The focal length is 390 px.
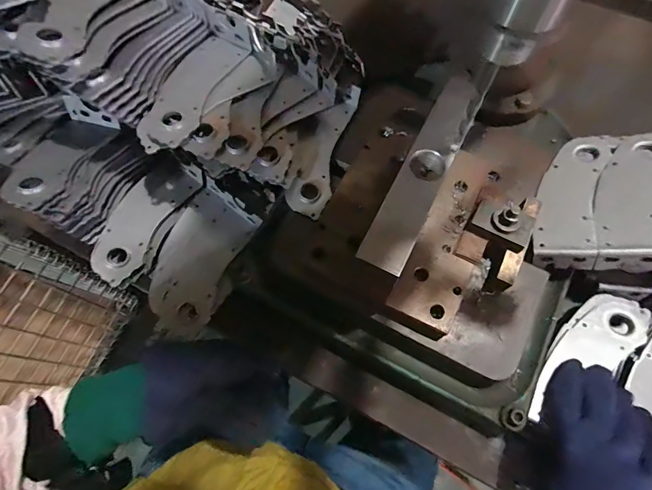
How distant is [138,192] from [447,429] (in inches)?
18.95

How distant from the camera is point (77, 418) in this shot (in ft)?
0.991

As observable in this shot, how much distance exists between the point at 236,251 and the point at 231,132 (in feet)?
0.500

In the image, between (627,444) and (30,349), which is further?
(30,349)

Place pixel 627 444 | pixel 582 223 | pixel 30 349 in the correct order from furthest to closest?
pixel 30 349 > pixel 582 223 > pixel 627 444

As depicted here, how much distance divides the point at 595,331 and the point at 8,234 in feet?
3.017

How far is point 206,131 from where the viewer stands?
1.399 ft

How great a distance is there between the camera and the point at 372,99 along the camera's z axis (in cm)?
52.2

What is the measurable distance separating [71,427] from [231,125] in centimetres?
32.2

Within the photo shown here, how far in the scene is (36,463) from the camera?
0.969 feet

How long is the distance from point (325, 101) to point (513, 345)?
1.169 ft

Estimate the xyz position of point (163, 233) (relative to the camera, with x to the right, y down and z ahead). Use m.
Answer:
(-0.207, -0.014, 0.496)

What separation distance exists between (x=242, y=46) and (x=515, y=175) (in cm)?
36.7

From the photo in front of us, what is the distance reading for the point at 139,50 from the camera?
0.441 m

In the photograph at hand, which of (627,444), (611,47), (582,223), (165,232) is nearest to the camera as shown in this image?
(627,444)

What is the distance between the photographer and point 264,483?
384mm

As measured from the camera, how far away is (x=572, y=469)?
32.7 cm

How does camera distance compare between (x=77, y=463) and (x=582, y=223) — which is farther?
(x=582, y=223)

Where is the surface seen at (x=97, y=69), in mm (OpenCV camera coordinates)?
(-228, -175, 396)

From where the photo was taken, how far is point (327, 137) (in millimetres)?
491

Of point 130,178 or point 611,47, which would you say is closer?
point 130,178

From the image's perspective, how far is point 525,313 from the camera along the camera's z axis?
16.14 inches

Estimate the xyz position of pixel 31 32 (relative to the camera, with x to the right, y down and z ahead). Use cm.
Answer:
(-27.6, -19.9, 37.4)
